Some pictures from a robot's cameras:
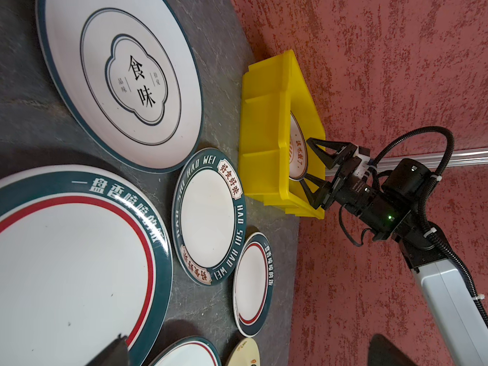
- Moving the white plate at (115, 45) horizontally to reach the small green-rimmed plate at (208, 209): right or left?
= right
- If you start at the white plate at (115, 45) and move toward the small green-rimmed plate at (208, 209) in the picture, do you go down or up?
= down
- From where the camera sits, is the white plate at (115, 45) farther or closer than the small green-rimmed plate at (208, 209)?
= closer
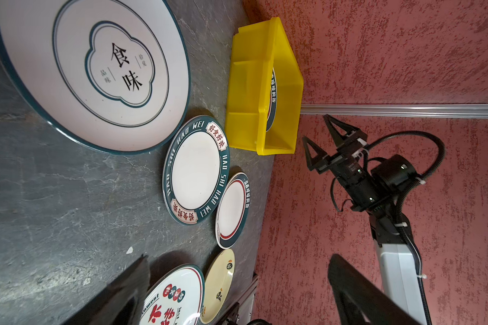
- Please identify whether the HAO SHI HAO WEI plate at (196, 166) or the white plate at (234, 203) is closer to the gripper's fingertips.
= HAO SHI HAO WEI plate
